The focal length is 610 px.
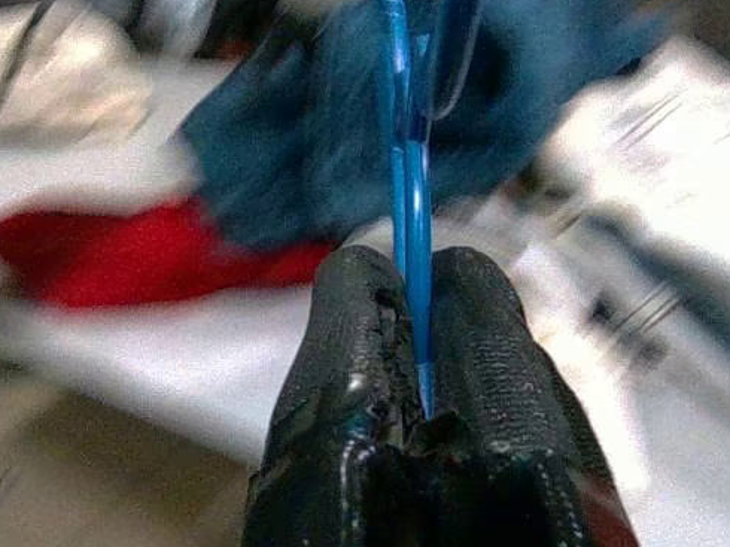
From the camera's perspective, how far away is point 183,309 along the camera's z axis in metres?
0.325

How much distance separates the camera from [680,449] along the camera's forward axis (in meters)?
0.230

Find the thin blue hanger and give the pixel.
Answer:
(400, 167)

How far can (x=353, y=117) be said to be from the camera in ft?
0.940

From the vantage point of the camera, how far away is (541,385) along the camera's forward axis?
0.064 m

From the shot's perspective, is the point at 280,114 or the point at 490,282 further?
the point at 280,114

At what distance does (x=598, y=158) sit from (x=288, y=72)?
163mm

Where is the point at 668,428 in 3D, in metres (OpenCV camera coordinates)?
(0.118, 0.060, 0.239)

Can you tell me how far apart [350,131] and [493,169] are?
0.074 m

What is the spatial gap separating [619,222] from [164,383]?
22.7 centimetres

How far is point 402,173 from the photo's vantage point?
0.095 meters

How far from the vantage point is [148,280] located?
12.70 inches

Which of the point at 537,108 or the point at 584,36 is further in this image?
the point at 584,36

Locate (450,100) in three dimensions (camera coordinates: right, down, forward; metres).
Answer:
(0.011, -0.022, 0.077)

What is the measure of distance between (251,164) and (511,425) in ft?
0.925

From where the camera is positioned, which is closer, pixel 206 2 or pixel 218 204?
pixel 206 2

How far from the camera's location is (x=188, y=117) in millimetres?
326

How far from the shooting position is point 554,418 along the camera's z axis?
2.41 inches
